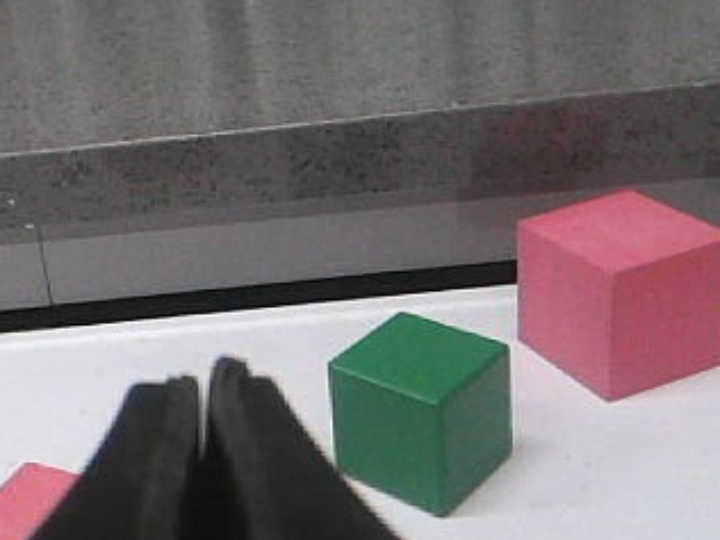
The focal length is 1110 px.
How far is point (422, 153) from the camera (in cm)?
53.1
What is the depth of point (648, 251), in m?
0.448
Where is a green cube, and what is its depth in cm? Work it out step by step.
Position in the image: (422, 408)
Edges: (420, 317), (420, 509)
Size in the image = 509 − 317 = 192 px
Physical size ≈ 7.2 cm
Depth = focal length × physical size ÷ size in the image = 1110 × 7.2 ÷ 192 = 41.6 cm
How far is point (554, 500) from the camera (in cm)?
40.7
